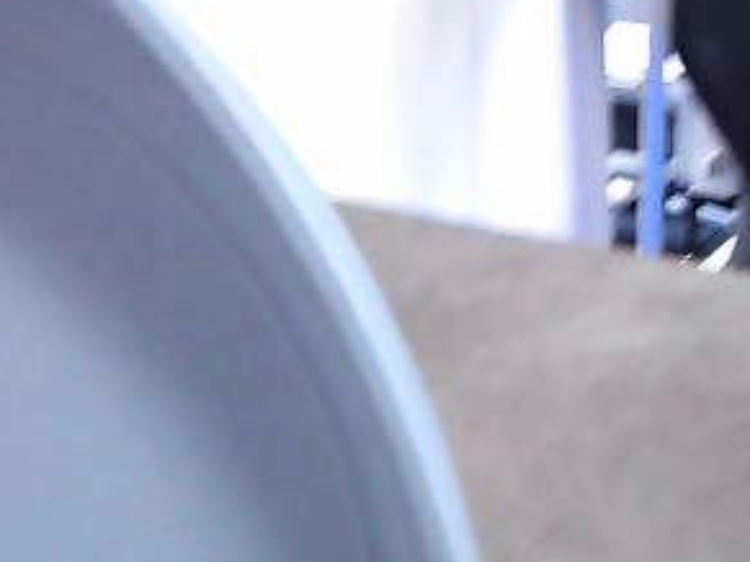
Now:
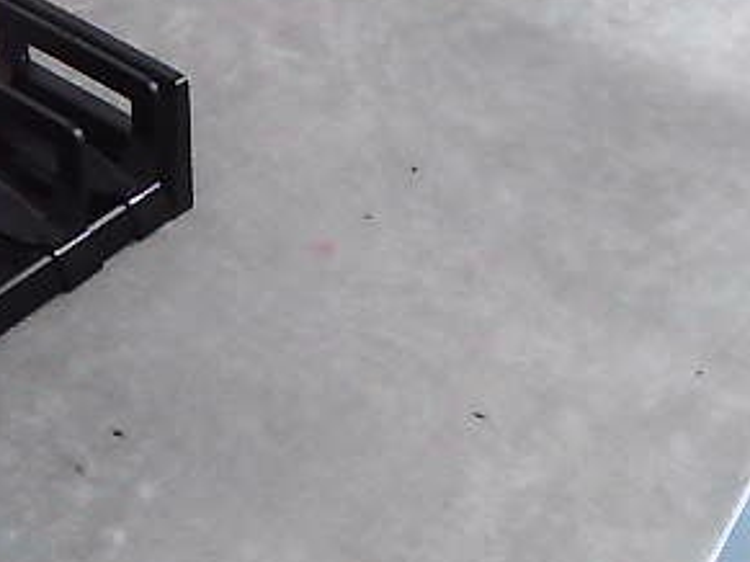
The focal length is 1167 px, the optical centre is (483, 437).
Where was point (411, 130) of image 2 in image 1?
out of view
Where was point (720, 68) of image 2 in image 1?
out of view
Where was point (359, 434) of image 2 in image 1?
out of view
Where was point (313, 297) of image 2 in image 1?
out of view
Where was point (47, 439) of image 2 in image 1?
out of view
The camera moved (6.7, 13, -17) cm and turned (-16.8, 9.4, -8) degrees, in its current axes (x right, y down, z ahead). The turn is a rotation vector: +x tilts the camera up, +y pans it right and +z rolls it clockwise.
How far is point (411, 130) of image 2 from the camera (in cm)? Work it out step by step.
Same point in image 1: out of view, so can't triangulate
Depth by eye: about 69.3 cm
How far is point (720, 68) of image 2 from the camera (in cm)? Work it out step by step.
Same point in image 1: out of view, so can't triangulate
Depth by eye: about 79.3 cm
